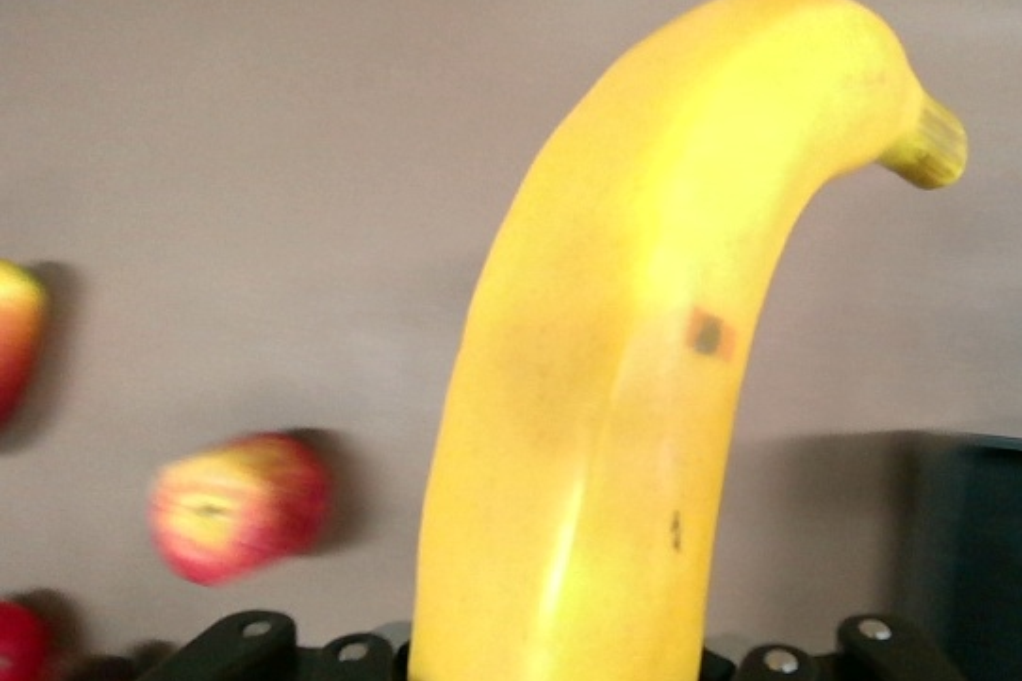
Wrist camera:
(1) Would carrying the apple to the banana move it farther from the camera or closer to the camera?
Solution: closer
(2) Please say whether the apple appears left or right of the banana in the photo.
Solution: left
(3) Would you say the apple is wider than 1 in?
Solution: yep
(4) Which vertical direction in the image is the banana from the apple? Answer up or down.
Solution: up
